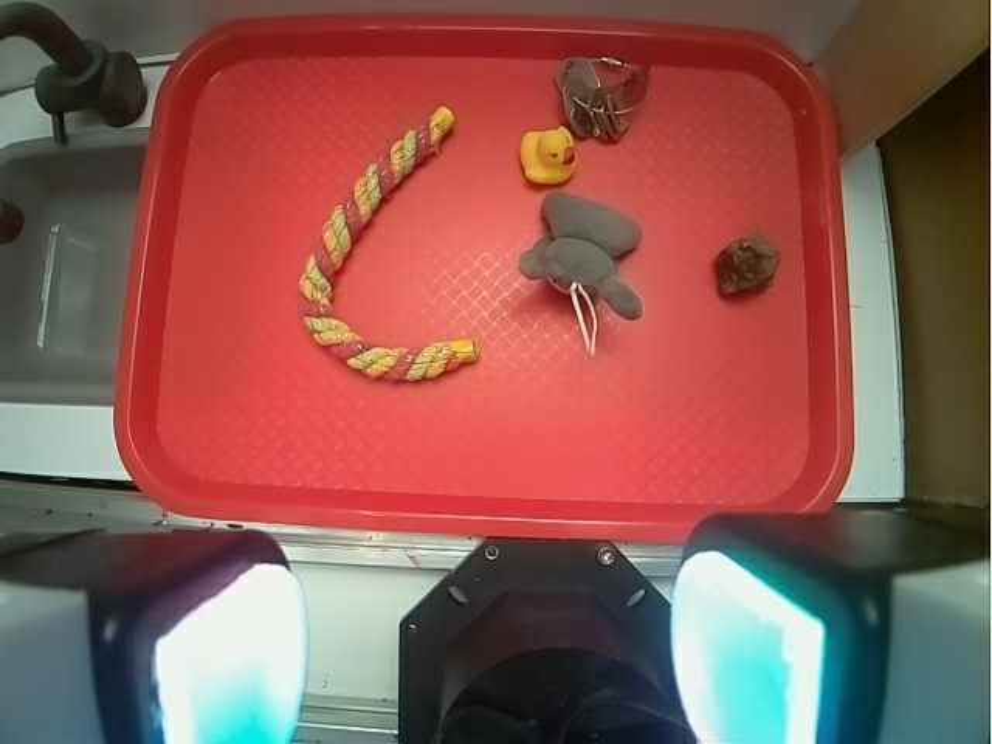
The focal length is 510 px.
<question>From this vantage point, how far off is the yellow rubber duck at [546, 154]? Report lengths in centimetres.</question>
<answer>28.3 cm.</answer>
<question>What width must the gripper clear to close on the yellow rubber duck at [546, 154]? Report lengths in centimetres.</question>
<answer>3.1 cm.</answer>
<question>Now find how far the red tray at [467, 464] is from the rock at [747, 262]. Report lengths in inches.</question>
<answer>7.3 in.</answer>
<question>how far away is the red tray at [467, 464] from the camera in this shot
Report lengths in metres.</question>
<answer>0.280 m.</answer>
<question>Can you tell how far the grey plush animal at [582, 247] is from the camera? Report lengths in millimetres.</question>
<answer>257 mm.</answer>
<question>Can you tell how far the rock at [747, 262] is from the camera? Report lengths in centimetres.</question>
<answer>26.6 cm.</answer>
